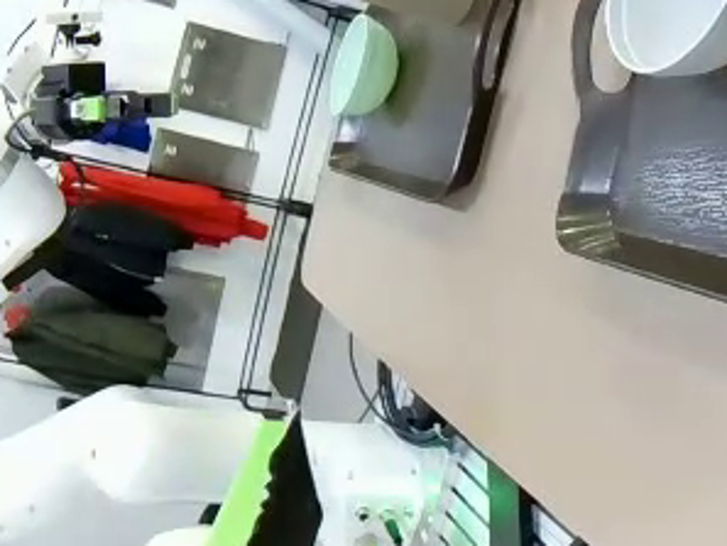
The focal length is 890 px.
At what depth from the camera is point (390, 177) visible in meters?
0.866

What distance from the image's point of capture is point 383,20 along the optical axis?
1013 millimetres

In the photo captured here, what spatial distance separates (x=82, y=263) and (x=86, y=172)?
46.7 centimetres

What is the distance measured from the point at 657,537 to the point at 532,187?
27.9 cm

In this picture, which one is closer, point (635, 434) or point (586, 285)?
point (635, 434)

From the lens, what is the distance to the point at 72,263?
14.080ft

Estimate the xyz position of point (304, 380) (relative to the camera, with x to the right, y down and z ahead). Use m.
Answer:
(-0.290, 0.515, 4.252)

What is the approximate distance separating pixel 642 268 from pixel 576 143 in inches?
4.65

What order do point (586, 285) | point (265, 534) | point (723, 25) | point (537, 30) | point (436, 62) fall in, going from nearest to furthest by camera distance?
point (265, 534), point (723, 25), point (586, 285), point (537, 30), point (436, 62)

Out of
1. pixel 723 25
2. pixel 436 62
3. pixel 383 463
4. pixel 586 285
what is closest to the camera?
pixel 723 25

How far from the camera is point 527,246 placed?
611 millimetres

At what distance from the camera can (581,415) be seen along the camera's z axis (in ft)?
1.689

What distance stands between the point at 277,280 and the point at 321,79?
1.065 meters

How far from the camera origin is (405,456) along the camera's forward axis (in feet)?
3.394

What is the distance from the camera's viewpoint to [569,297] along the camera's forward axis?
1.799 feet

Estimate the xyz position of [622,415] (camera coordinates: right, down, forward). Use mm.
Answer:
(142, 81, 477)

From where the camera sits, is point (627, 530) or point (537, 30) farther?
point (537, 30)

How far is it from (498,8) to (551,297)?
0.263 metres

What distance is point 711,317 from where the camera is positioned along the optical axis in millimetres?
420

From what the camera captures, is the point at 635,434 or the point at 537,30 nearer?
the point at 635,434

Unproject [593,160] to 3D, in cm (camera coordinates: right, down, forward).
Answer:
(13.8, -6.7, 51.8)

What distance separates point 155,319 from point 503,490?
152.98 inches

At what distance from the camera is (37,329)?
14.028 ft
